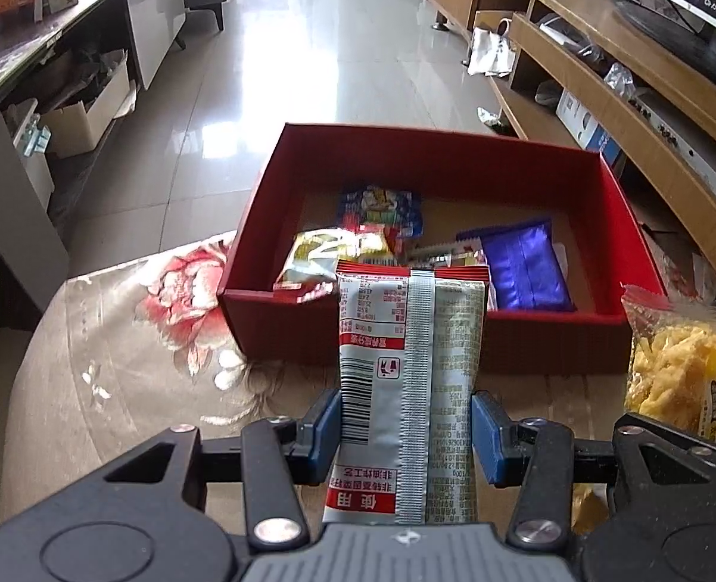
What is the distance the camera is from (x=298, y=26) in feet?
4.596

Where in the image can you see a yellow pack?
(332, 254)

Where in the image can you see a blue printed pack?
[383,204]

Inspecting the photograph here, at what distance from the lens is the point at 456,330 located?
152 millimetres

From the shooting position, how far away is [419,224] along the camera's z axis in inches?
13.22

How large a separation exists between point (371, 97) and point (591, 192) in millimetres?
823

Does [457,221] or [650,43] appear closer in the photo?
[457,221]

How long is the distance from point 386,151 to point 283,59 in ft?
3.459

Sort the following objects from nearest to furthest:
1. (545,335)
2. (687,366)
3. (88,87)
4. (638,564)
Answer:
(638,564), (687,366), (545,335), (88,87)

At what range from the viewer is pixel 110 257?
0.689m

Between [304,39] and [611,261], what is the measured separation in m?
1.351

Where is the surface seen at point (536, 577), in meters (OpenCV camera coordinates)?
(0.023, 0.039, 0.047)

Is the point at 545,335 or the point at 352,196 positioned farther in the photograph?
the point at 352,196

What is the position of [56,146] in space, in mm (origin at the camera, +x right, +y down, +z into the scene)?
(-555, -259, 638)

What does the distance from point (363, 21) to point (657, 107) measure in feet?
4.308

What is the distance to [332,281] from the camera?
236 millimetres

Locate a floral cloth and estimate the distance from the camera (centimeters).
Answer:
(124, 354), 28.3 centimeters

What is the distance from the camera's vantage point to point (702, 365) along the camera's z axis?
0.119 meters

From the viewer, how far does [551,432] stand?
0.094 m

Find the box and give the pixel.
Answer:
[403,153]

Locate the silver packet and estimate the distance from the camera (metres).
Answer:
(413, 395), 0.145 metres

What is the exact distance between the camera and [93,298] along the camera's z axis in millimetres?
310

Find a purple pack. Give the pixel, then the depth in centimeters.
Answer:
(526, 269), 29.5 centimeters
